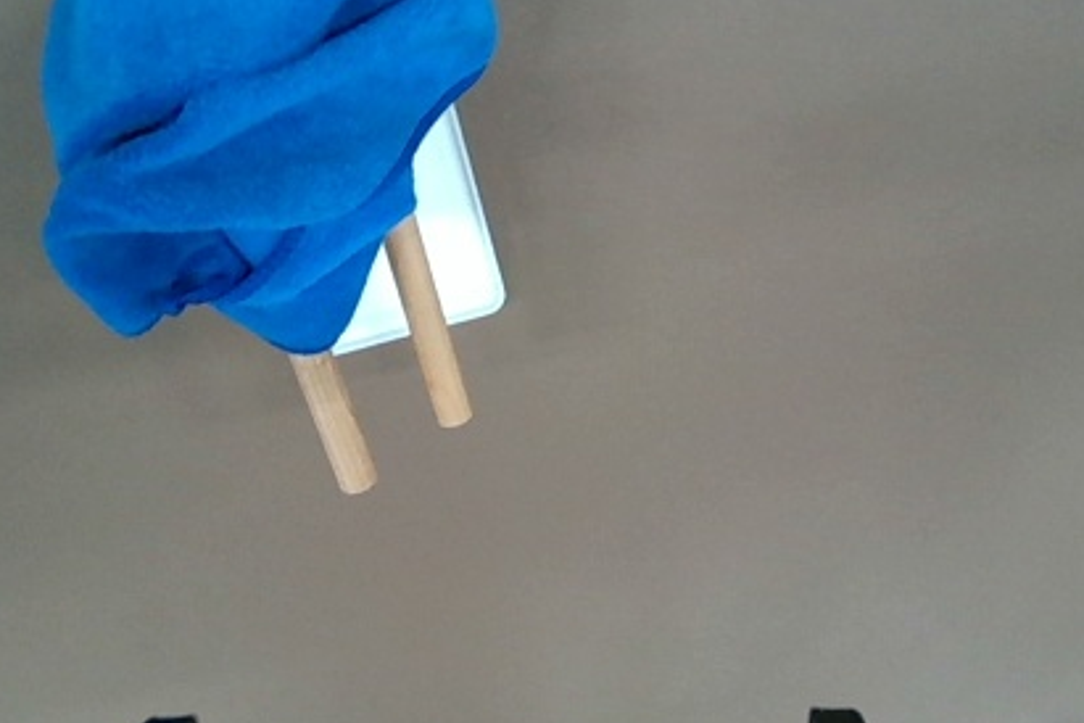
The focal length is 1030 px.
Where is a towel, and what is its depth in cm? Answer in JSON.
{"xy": [259, 40], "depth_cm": 28.3}
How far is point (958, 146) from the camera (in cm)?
51.0
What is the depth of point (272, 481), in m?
0.529
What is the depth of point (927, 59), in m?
0.487
